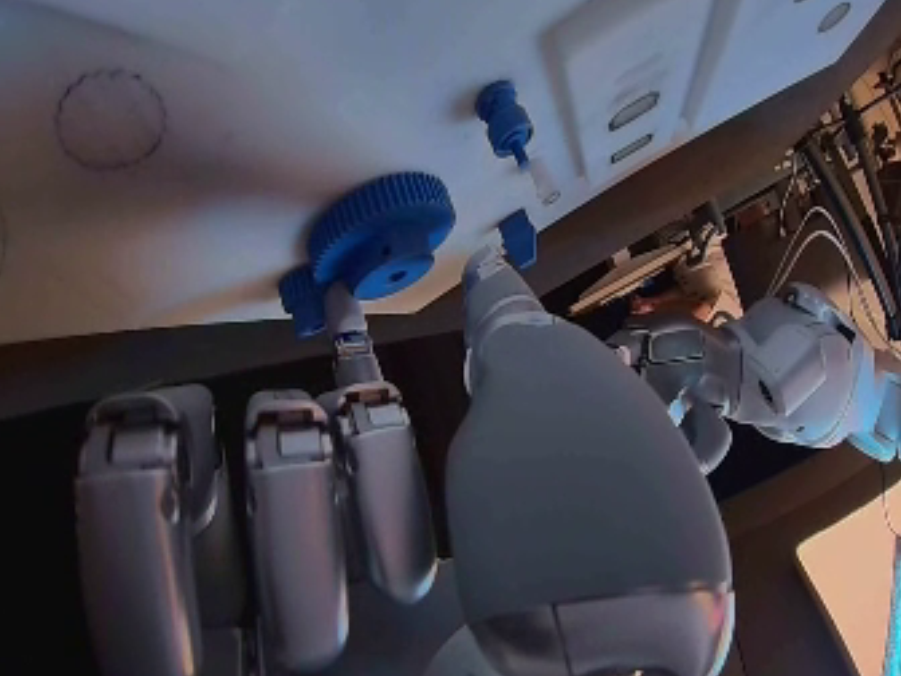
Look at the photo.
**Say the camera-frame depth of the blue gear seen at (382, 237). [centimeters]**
12 centimetres

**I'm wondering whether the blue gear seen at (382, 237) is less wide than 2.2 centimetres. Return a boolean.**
false

